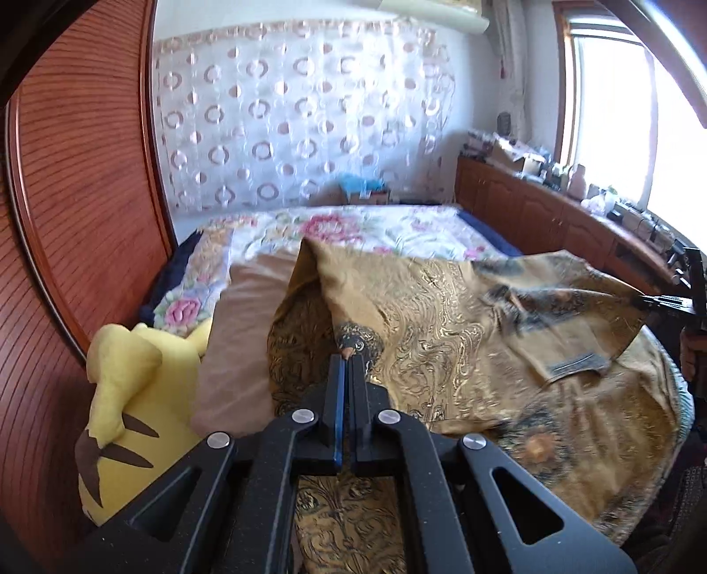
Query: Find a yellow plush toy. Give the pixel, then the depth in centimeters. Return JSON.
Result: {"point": [128, 398], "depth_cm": 26.6}
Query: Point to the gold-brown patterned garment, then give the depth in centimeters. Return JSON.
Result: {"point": [464, 309], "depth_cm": 27.4}
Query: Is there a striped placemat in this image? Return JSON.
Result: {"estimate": false}
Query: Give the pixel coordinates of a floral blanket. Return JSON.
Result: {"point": [354, 230]}
